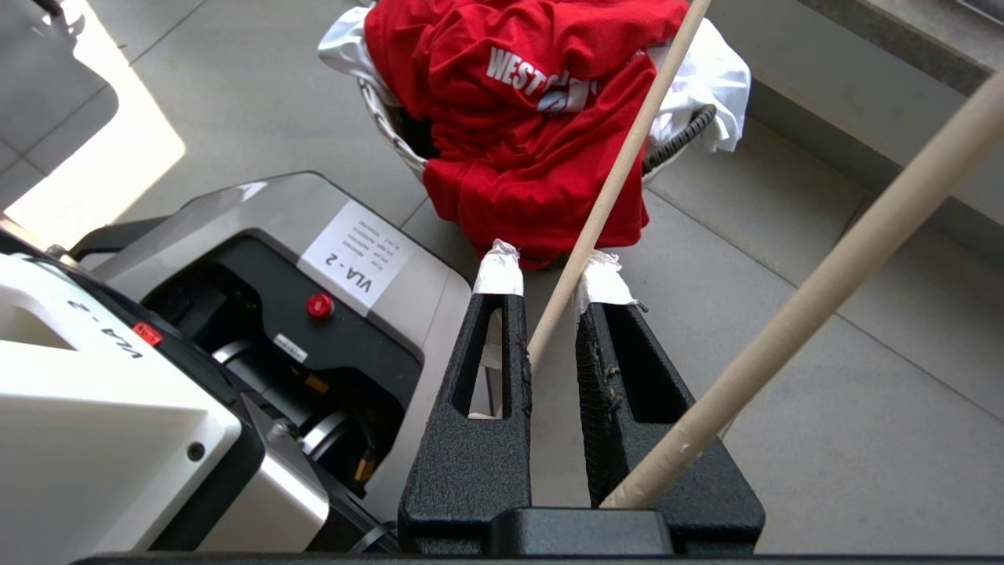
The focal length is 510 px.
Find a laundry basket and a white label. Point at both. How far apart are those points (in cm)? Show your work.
Laundry basket: pixel (385, 114), depth ≈ 54.9 cm
White label: pixel (361, 252), depth ≈ 56.5 cm
Offset in the image plane ≈ 15.0 cm
Depth offset = 56.5 − 54.9 = 1.6 cm
Straight-line distance = √(offset in the image plane² + depth offset²) = √(15.0² + 1.6²) = 15.1 cm
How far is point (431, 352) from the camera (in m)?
0.537
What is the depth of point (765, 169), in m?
0.856
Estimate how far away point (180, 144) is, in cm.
87.9
